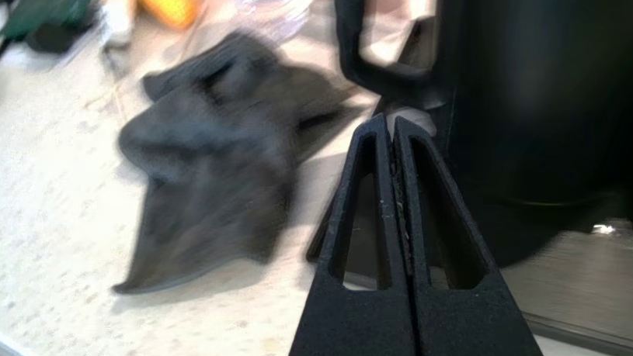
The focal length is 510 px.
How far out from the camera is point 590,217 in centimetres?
28.1

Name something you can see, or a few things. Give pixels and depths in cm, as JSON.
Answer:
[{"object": "kettle", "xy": [547, 29], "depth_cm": 20.7}]

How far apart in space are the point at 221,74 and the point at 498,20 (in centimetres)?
18.8

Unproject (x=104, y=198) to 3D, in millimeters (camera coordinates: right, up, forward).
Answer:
(-144, -14, 354)

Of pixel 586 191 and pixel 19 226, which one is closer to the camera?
pixel 586 191

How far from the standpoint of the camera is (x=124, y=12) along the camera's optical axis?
0.47 meters

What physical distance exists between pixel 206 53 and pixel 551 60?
0.23 metres

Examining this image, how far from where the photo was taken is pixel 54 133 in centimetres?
40.7

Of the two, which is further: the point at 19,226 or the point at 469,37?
the point at 19,226

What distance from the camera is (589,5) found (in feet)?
0.64

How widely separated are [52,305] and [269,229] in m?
0.14

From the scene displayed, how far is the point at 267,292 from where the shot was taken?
295 millimetres

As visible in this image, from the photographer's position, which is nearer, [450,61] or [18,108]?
[450,61]

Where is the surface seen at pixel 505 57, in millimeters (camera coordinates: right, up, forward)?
(87, 56, 226)

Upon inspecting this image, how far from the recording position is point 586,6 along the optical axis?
19.6 centimetres

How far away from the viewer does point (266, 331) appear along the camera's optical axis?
28.2 centimetres

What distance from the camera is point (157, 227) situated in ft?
1.08

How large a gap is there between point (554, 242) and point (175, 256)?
0.22 m
